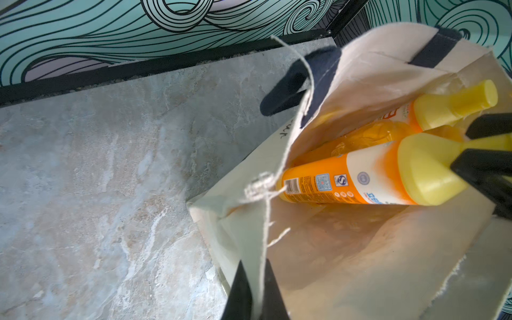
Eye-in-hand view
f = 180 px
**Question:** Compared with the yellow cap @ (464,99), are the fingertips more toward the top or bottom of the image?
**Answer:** bottom

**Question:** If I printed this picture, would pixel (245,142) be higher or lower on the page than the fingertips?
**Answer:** higher

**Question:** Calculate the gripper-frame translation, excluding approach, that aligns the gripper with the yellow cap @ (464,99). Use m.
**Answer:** right: 0.229 / up: 0.059

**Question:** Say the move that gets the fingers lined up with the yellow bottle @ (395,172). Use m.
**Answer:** right: 0.122 / up: 0.013

